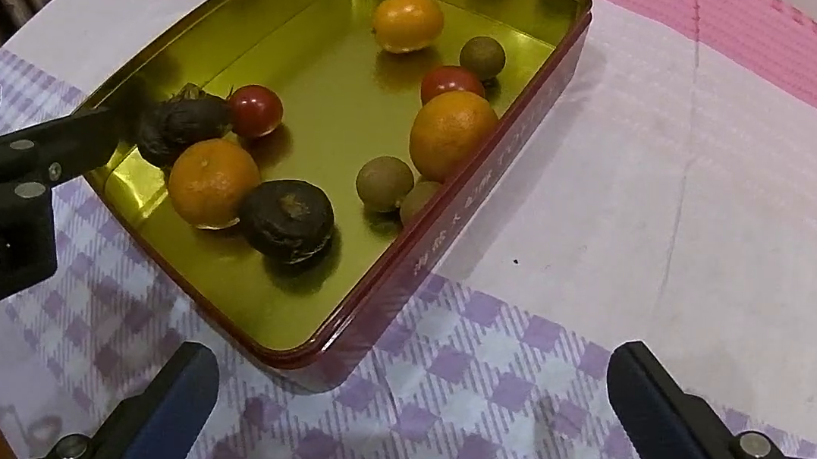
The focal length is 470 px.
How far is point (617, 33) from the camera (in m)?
0.280
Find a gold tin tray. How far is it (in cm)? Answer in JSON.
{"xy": [287, 29], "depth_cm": 27.8}
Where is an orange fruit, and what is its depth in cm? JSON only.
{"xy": [452, 125], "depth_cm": 18.6}
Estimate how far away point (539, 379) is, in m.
0.169
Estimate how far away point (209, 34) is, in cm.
23.6
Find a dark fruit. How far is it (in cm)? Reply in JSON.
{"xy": [287, 221], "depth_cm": 17.9}
